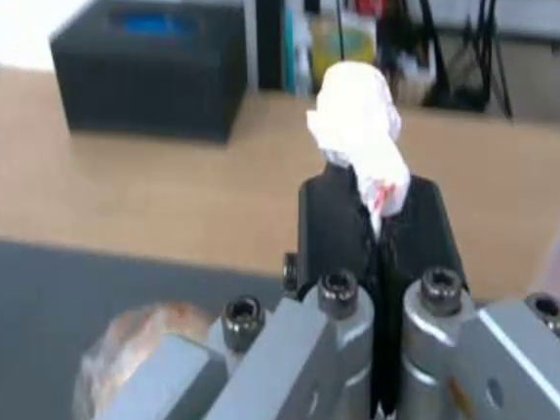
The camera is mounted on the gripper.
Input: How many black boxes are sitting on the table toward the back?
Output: There is one black box toward the back of the table.
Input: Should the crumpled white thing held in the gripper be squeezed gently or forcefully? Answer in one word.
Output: Gently
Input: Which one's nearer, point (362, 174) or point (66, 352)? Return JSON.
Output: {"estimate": "point (362, 174)"}
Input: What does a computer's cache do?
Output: Stores frequently used data for quick access
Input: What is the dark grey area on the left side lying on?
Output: the light wooden table
